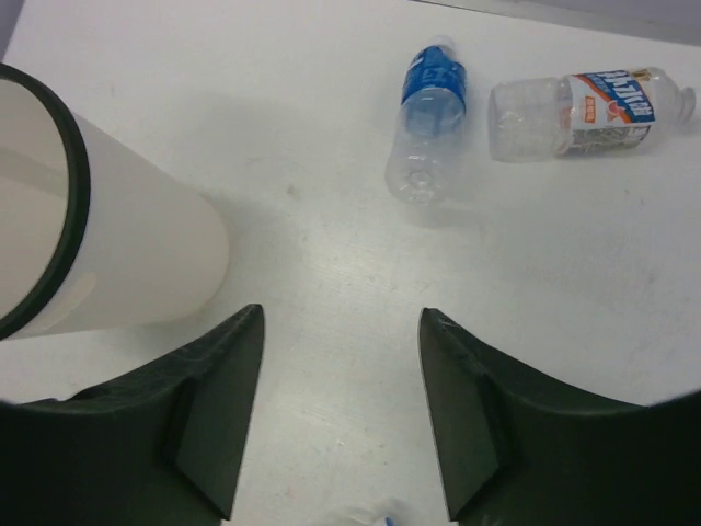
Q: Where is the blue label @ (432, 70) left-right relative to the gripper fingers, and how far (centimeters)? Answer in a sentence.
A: The left/right displacement of the blue label @ (432, 70) relative to the tool tip is 8.8 centimeters right.
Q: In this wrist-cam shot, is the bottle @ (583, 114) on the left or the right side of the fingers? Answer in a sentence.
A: Horizontally, the bottle @ (583, 114) is offset from the gripper to the right.
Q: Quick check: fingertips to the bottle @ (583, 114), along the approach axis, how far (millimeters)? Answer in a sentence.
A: For the fingertips to be even with the bottle @ (583, 114), the arm must advance 273 millimeters.
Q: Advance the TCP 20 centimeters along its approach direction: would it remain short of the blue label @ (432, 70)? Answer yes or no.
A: yes
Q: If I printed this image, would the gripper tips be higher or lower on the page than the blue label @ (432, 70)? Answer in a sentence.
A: The gripper tips are lower in the image.
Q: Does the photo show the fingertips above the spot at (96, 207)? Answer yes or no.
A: No.
